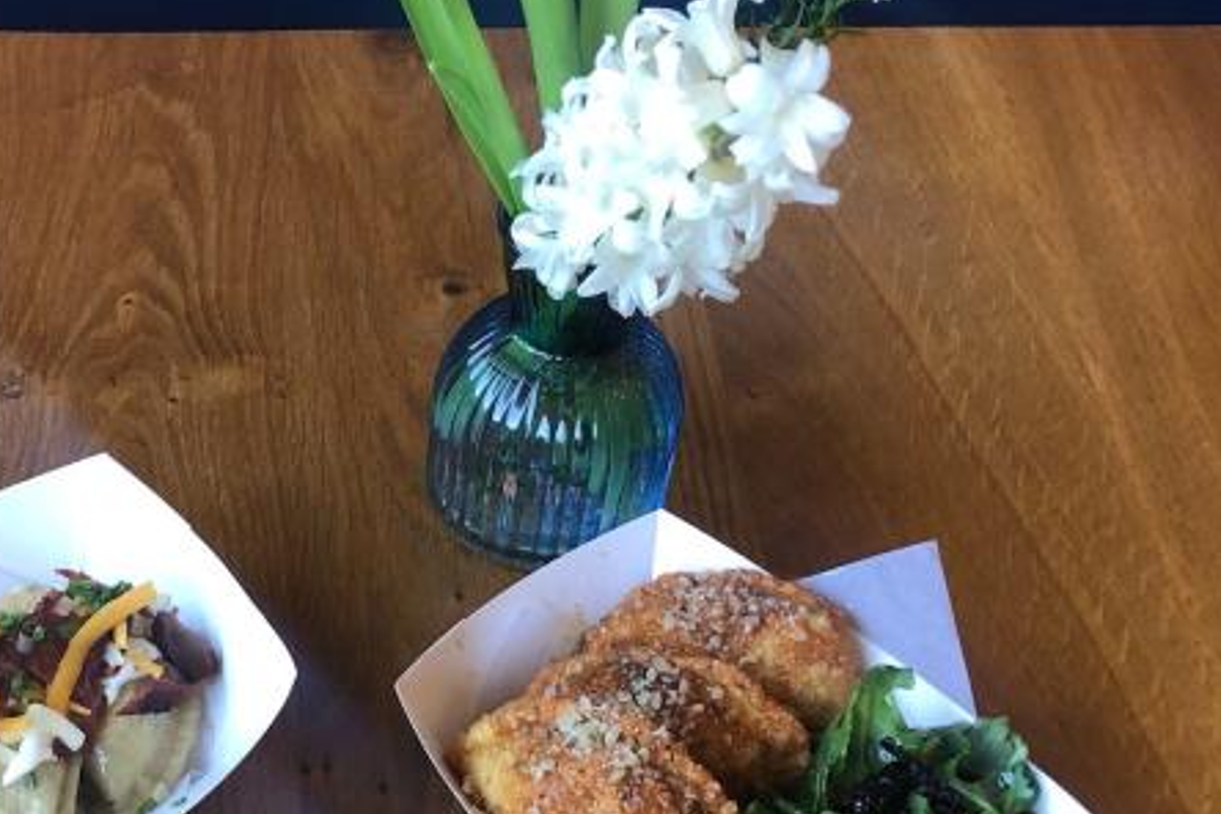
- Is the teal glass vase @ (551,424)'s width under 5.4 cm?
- No.
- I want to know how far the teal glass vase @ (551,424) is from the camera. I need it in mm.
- 672 mm.
